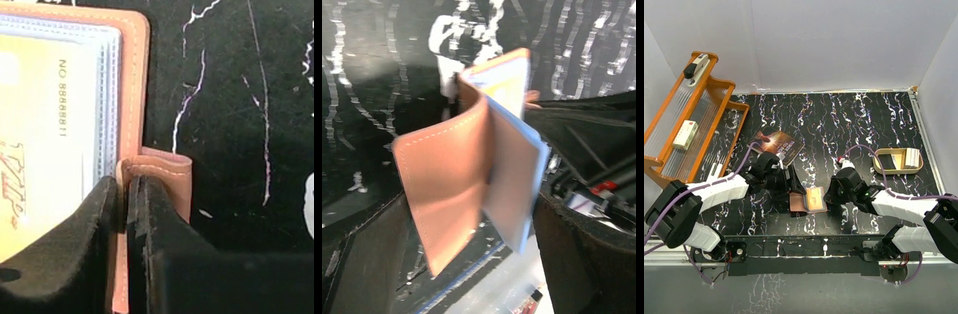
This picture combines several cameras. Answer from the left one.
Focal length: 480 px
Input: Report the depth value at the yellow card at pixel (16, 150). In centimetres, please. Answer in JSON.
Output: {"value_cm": 16.4}
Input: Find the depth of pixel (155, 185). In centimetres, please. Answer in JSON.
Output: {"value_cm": 13.7}
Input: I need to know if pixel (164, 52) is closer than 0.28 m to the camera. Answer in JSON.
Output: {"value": true}
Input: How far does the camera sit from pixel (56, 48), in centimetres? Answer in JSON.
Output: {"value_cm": 14.6}
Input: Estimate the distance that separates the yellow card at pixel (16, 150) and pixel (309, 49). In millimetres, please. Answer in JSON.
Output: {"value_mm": 100}
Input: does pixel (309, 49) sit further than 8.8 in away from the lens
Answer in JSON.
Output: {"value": false}
